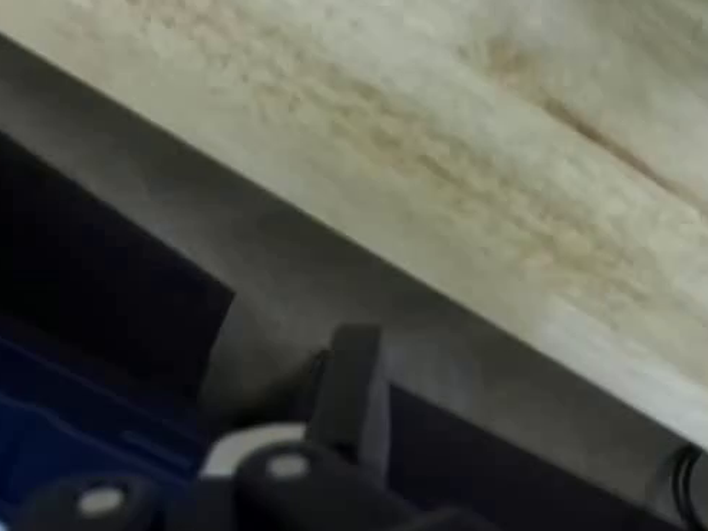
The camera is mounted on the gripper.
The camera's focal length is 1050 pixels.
[request] camera to the table at pixel 358,63 distance pls
Give it in inches. Tell me briefly.
[reply] Close to 13.2 inches.
[request] is the camera less than 70 inches away from pixel 476,487
[reply] Yes.
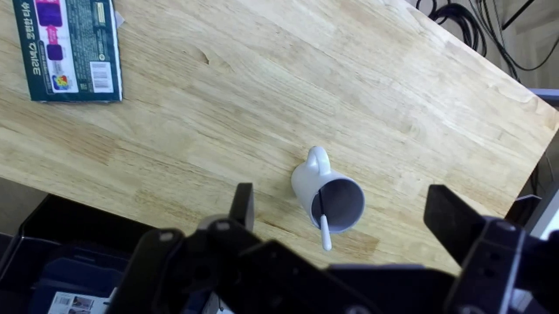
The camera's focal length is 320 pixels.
[request] camera to the white-handled spoon at pixel 326,233 distance pls
Give it in inches. Tell me briefly.
[reply] Close to 17.1 inches.
[request] is the camera less than 41 inches away from pixel 95,140
[reply] Yes.
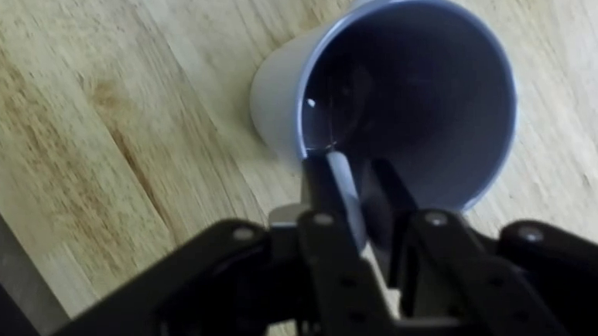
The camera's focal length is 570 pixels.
[request] camera to the handle at pixel 346,190 distance pls
Give it in inches. Tell me briefly.
[reply] Close to 6.1 inches.
[request] is the camera less than 30 inches away from pixel 556,84
[reply] Yes.
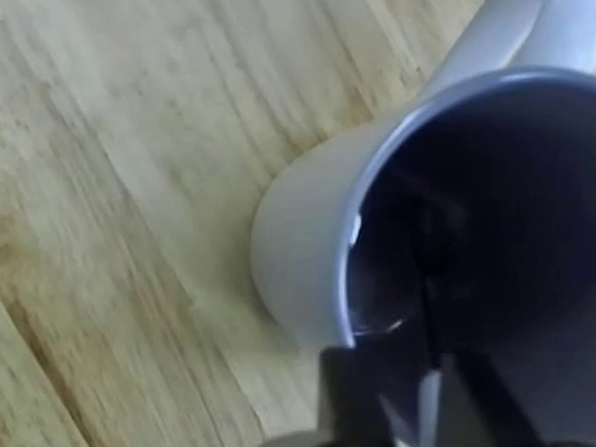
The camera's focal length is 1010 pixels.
[request] camera to the handle at pixel 566,8 distance pls
Give it in inches. Tell me briefly.
[reply] Close to 9.0 inches.
[request] is the camera less than 8 inches away from pixel 498,305
[reply] No.
